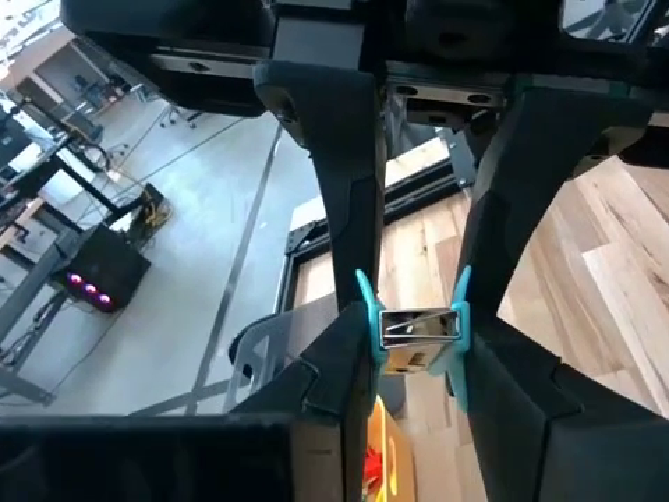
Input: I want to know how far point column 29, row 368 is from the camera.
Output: about 357.1 cm
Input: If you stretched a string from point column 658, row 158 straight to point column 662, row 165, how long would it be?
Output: about 0.3 cm
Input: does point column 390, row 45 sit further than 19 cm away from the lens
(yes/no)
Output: no
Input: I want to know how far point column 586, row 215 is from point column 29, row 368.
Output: about 410.4 cm
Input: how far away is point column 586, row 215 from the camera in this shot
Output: about 50.9 cm
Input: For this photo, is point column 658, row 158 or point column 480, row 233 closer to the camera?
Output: point column 480, row 233
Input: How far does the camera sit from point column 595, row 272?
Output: about 45.2 cm
